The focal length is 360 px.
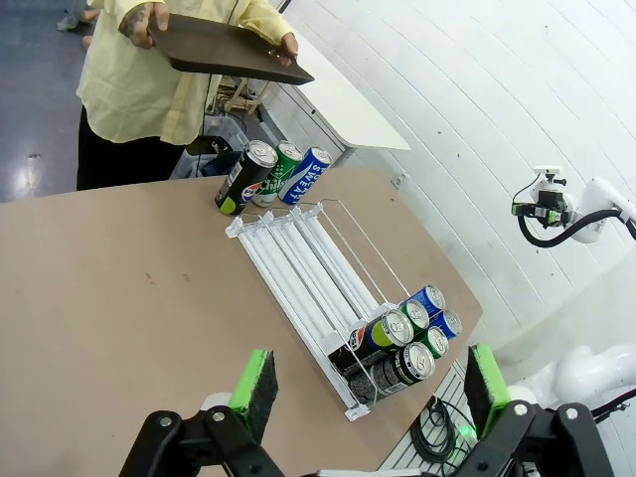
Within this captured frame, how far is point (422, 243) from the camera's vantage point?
1022 mm

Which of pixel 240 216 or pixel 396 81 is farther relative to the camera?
pixel 396 81

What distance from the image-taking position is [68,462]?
0.261m

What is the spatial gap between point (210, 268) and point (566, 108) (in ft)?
5.920

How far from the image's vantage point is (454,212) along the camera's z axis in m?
1.916

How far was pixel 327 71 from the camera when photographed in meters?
1.591

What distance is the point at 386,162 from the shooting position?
2.121 m

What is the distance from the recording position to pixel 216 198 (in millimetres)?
628

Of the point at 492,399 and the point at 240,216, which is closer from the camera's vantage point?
the point at 492,399

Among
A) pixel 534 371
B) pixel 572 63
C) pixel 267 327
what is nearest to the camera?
pixel 267 327

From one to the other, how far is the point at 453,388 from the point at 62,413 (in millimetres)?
988

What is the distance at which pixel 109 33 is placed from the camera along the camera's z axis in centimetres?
54.7

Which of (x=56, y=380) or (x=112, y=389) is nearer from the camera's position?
(x=56, y=380)

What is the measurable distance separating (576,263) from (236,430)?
1955 millimetres

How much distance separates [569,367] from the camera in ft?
2.232

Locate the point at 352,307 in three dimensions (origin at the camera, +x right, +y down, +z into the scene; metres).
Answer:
(0.068, 0.126, 0.672)

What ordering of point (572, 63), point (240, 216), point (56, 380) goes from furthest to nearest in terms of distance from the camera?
point (572, 63) > point (240, 216) > point (56, 380)

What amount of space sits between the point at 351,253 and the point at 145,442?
711mm

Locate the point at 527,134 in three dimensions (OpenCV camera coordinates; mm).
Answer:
(1079, -543, 1571)

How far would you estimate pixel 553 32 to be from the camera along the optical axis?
1.346 m

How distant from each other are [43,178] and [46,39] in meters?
1.508

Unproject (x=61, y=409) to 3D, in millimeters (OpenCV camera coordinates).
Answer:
(-280, 186, 292)

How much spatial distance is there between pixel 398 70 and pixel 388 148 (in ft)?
2.865
